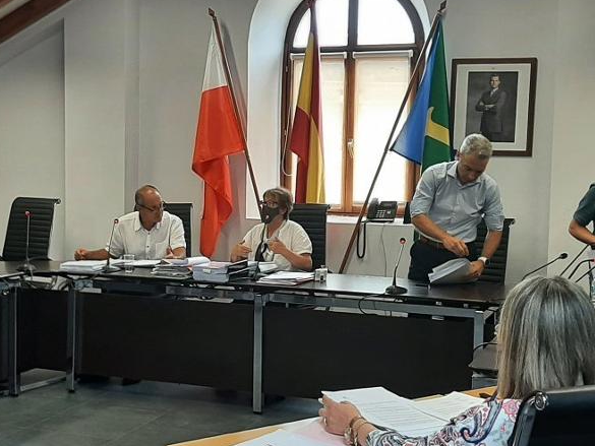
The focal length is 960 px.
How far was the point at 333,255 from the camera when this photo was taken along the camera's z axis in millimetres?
7137

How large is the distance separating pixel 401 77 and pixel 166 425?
3.55 meters

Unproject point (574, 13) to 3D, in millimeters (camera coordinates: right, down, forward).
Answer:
(1786, -1358, 6340)

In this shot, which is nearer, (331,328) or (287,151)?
(331,328)

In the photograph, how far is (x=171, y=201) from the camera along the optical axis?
25.2 feet

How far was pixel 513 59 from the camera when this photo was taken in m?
6.69

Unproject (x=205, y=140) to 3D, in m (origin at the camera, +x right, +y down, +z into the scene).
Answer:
(-0.69, -0.62, 7.23)

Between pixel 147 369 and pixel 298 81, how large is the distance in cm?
307

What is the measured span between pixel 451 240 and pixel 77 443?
6.97ft

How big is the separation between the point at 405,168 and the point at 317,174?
0.66 m

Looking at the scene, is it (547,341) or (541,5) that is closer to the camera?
(547,341)

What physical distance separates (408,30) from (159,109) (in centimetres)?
204

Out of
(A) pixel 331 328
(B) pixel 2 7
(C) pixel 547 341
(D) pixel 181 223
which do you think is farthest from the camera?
(B) pixel 2 7

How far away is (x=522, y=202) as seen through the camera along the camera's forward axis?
6700 mm

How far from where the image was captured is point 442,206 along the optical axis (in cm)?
520

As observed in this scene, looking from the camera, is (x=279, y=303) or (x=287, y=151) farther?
(x=287, y=151)

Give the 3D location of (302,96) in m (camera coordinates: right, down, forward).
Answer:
(0.03, -0.95, 7.15)

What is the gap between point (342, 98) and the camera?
24.4 ft

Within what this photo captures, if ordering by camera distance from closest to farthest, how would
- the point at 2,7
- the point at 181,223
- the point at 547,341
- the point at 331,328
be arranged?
the point at 547,341 < the point at 331,328 < the point at 181,223 < the point at 2,7

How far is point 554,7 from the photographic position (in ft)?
21.6

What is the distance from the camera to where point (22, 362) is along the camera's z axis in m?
5.43

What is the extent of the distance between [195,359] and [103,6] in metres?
3.49

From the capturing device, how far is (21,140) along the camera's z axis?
804cm
